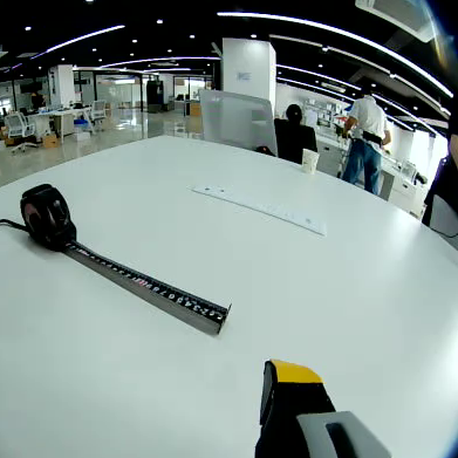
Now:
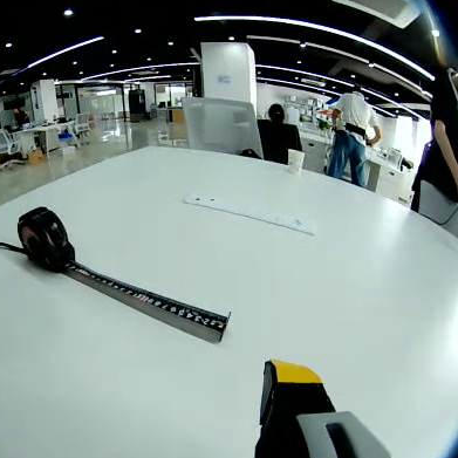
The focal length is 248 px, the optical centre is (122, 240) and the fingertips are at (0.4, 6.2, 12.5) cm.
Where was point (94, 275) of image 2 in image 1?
[94, 256]
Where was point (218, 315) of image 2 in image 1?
[217, 306]
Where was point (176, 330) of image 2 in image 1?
[175, 319]
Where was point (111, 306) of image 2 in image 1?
[111, 289]
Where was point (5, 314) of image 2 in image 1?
[1, 291]
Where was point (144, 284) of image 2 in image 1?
[145, 268]
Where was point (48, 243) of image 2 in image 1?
[50, 220]
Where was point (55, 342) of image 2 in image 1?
[49, 322]
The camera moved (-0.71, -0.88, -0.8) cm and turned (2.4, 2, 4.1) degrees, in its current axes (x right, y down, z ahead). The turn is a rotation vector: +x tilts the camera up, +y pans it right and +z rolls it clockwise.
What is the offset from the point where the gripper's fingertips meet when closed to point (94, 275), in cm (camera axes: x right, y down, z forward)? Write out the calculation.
In image 1: (94, 256)
Lens distortion: small
With the camera's turn undone = (94, 256) rotated by (-2.4, -2, -4.1) degrees = (87, 269)
Disparity in x = 87 − 94 = -7 px, too small to triangulate
Depth ≈ 31.5 cm
Right of the camera ≈ -3.6 cm
Down from the camera ≈ 4.6 cm
Offset = (right, down, depth) − fingertips = (-3.6, 4.6, 31.5) − (0.4, 6.2, 12.5) = (-4.0, -1.6, 19.0) cm
Between the fingers? no
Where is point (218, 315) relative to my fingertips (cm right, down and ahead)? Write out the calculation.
In image 1: (217, 306)
Lens distortion: too large to triangulate
Depth ≈ 23.2 cm
Right of the camera ≈ 9.8 cm
Down from the camera ≈ 7.7 cm
Offset = (right, down, depth) − fingertips = (9.8, 7.7, 23.2) − (0.4, 6.2, 12.5) = (9.4, 1.5, 10.7) cm
Between the fingers? no
